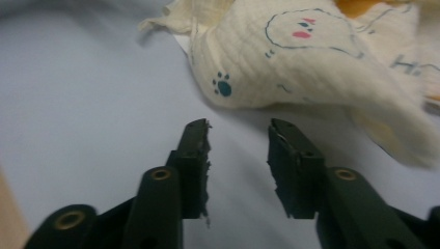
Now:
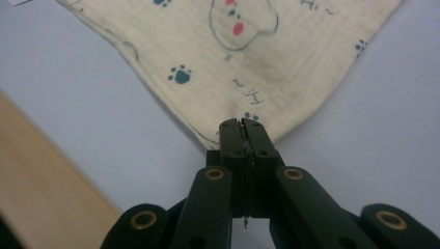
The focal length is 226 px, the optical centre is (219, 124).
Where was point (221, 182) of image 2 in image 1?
on the gripper
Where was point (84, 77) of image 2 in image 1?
[87, 186]
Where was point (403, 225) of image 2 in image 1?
on the gripper
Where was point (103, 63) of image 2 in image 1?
[109, 171]
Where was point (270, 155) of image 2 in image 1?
on the gripper
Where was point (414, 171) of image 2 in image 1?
out of view
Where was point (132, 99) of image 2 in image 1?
hidden
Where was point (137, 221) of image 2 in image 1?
on the gripper
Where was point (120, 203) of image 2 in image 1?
out of view
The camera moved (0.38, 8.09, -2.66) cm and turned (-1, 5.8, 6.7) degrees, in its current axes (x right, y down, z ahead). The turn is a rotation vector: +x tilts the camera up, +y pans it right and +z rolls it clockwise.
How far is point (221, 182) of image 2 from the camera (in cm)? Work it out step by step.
Same point in image 1: it moves with the camera, so can't triangulate
Depth ≈ 7.2 cm
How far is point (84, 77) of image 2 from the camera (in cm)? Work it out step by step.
Same point in image 1: (87, 186)
Lens distortion: small
Without the rotation = (87, 186) rotated by (1, -5.8, -6.7) degrees = (64, 203)
Disparity in y = 203 − 77 = 126 px
Pixels from centre = 203 − 124 = 79 px
Depth = (focal length × move down − pixels from centre × move ahead) / disparity = (226 × 8.09 − 79 × (-2.66)) / 126 = (1828.34 − (-210.14)) / 126 = 2038.48 / 126 = 16.2 cm
